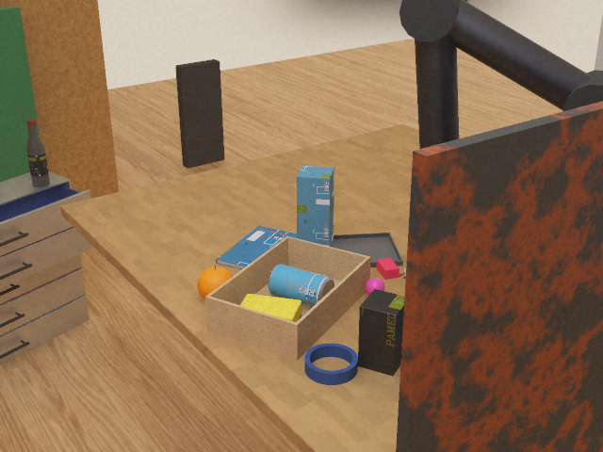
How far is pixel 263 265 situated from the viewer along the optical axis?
1659 mm

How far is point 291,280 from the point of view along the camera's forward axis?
1.59 metres

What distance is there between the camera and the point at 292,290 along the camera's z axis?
158.9 cm

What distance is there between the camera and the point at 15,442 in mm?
2418

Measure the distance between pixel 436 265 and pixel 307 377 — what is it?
0.56 m

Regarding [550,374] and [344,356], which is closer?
[550,374]

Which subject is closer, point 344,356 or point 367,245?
point 344,356

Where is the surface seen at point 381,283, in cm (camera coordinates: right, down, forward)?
(16.2, 11.8, 162.9)

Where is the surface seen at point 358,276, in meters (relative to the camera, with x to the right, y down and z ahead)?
(0.115, 0.101, 1.612)

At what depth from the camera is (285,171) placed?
228.9 cm

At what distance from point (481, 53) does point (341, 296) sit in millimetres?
527

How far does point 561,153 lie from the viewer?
0.96 m

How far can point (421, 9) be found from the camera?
1.33 metres

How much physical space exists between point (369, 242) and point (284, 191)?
1.240ft

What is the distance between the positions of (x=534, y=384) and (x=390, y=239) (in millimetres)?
789

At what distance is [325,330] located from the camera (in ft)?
5.01

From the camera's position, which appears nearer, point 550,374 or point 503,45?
point 550,374
